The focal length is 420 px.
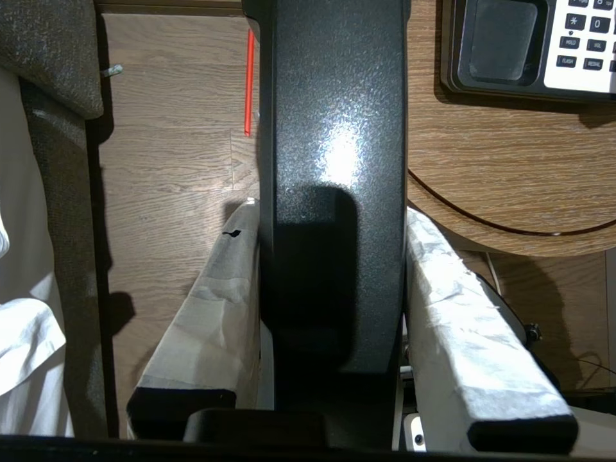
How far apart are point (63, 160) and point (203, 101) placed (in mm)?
360

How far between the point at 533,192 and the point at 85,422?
2.248 feet

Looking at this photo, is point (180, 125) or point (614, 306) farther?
point (614, 306)

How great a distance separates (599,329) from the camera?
3.571ft

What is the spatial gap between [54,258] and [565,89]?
59.5 centimetres

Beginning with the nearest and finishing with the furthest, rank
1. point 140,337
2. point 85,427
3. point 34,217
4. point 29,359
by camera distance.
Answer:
1. point 29,359
2. point 34,217
3. point 85,427
4. point 140,337

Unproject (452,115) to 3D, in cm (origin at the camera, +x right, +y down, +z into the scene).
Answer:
(11.9, -9.6, 35.2)

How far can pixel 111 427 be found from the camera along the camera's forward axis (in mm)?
769

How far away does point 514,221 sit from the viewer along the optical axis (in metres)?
0.360

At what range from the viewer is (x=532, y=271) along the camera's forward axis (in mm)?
1068

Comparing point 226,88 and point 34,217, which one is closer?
point 34,217

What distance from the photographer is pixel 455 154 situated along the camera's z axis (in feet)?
1.163

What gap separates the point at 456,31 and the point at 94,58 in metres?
0.610

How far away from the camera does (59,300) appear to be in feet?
1.666

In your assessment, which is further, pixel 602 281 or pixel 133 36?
pixel 602 281

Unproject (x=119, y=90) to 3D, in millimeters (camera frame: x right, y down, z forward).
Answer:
(-394, -292, 847)

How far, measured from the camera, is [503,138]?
0.362 metres

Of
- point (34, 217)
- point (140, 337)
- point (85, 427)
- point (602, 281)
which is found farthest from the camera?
point (602, 281)

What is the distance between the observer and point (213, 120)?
34.76 inches

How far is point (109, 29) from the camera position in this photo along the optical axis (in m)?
0.848

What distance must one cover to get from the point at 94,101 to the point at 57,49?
0.169 m

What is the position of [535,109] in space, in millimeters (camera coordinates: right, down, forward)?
(193, -103, 364)

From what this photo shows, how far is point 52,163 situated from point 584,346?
1236mm
